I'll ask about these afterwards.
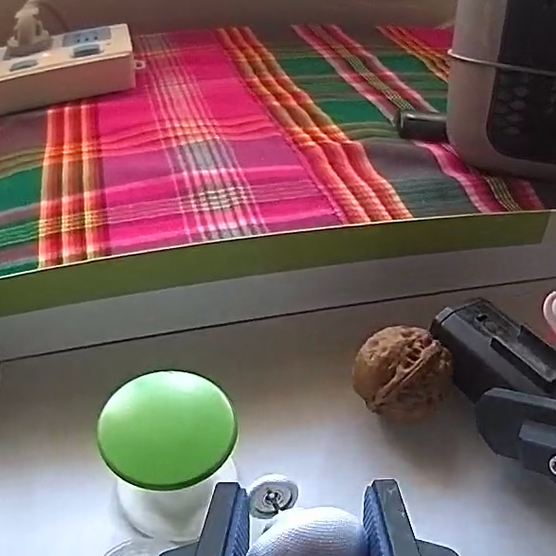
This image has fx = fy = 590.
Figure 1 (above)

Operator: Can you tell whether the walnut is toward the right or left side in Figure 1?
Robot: right
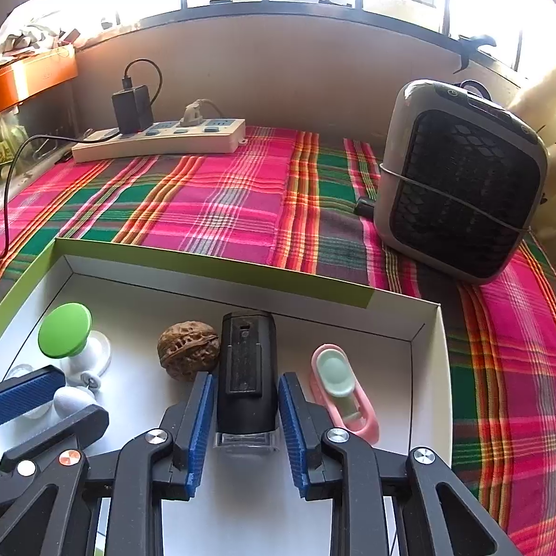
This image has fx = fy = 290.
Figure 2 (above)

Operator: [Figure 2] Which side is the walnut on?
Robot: left
